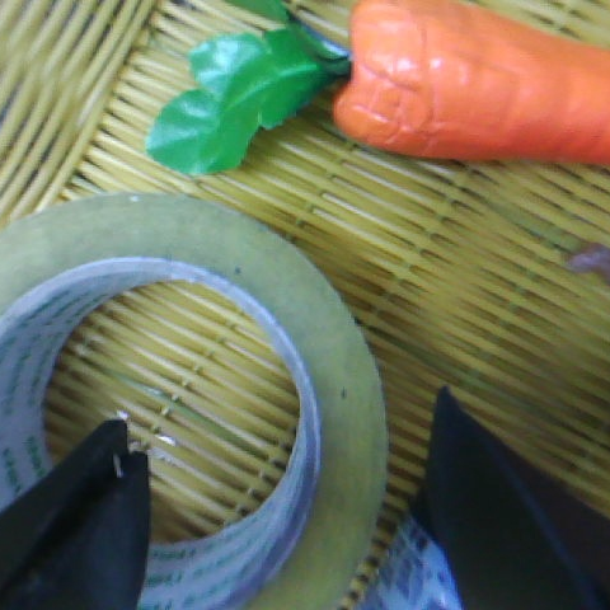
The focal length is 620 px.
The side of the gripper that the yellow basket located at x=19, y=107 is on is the left.
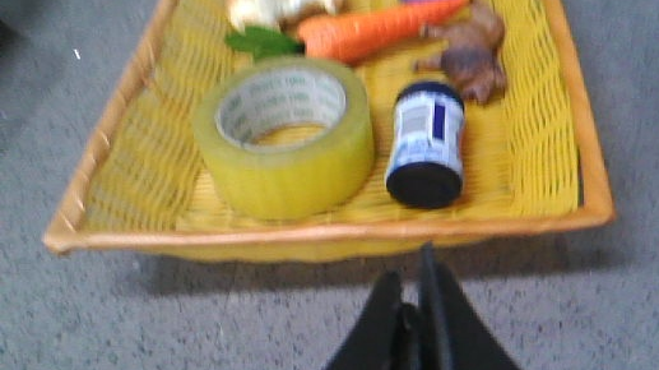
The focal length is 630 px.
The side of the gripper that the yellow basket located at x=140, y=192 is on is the left.
